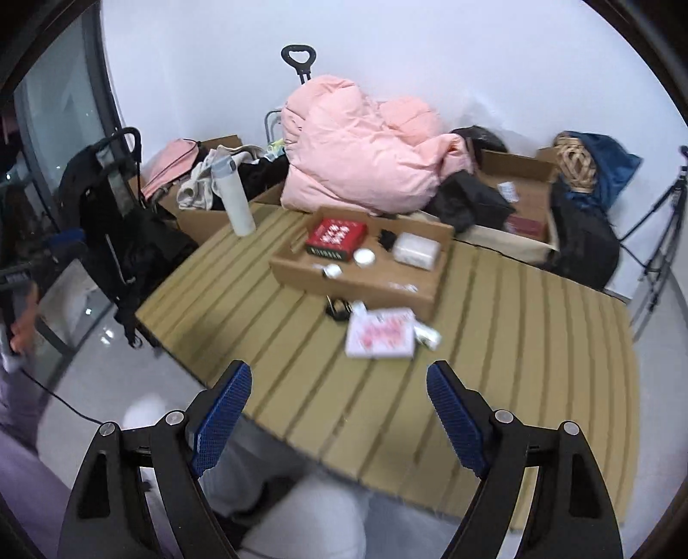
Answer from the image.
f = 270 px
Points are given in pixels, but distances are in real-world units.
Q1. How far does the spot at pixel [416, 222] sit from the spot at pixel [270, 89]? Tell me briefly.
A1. Close to 104.0 centimetres.

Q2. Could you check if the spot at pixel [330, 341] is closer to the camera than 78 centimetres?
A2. Yes.

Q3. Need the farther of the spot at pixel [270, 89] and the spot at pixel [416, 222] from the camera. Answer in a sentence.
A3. The spot at pixel [270, 89] is further away.

